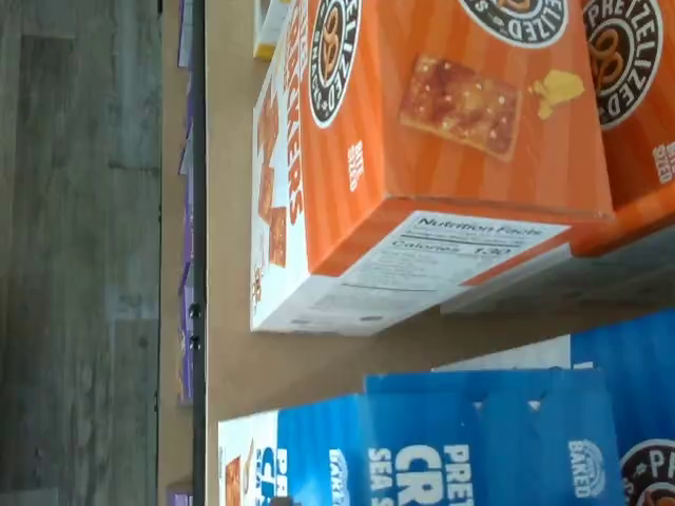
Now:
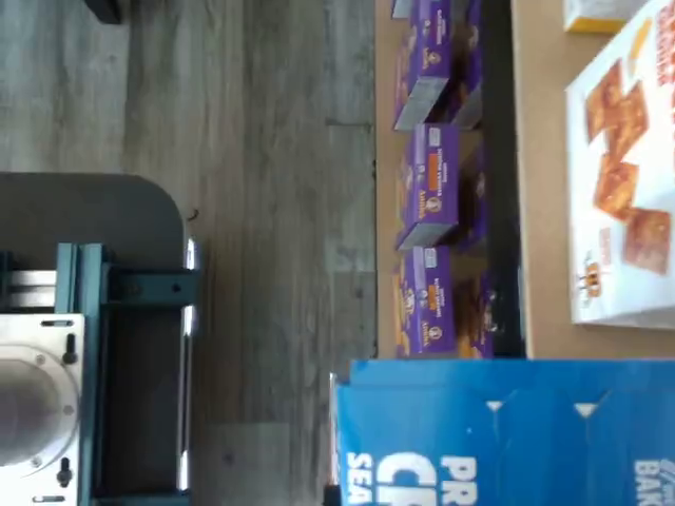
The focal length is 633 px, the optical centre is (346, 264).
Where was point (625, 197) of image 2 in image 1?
[269, 200]
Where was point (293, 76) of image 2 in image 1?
[74, 118]
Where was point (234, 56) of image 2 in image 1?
[8, 94]
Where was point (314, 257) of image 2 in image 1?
[93, 305]
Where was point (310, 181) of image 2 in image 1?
[90, 226]
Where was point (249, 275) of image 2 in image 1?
[15, 326]
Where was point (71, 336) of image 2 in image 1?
out of view
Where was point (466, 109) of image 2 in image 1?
hidden
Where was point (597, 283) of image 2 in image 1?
[259, 287]
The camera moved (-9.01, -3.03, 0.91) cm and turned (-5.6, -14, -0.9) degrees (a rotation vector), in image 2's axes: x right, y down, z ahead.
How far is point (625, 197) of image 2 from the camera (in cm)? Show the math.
Match in image 1: (269, 200)
Lens distortion: small
With the camera's turn undone = (269, 200) rotated by (5.6, 14, 0.9) degrees = (426, 136)
Disparity in x = 426 - 625 = -199 px
Pixels from centre = 426 - 346 = 80 px
Depth = (focal length * move right - pixels from centre * move ahead) / disparity = (633 * (-9.01) - 80 * 0.91) / (-199) = (-5703.33 - 72.8) / (-199) = -5776.13 / (-199) = 29.0 cm
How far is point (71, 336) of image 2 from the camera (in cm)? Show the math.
Match in image 1: out of view, so can't triangulate
Depth ~ 64.0 cm
